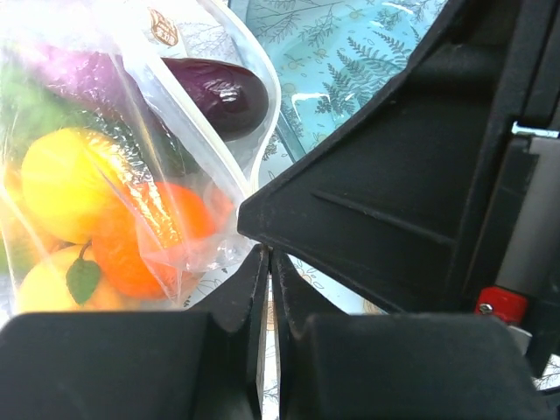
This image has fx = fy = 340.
Along the viewing direction, how far away is point (465, 141), in m? A rough figure will do. Number only.
0.08
How much further from the camera does point (323, 236) appear to be than point (246, 292), in m? A rough figure will do. Number only.
0.02
Distance of point (232, 319) relative to point (246, 292), in m? A rough figure will do. Number only.
0.02
Calculate the distance from point (471, 249) to point (246, 402). Use m. A rough figure will do. Number only.
0.06
Need to know if point (328, 184) is further from the camera than point (246, 402).
Yes
So how far away from us is point (471, 249) in this picture, in m? A rough figure will do. Number only.
0.07
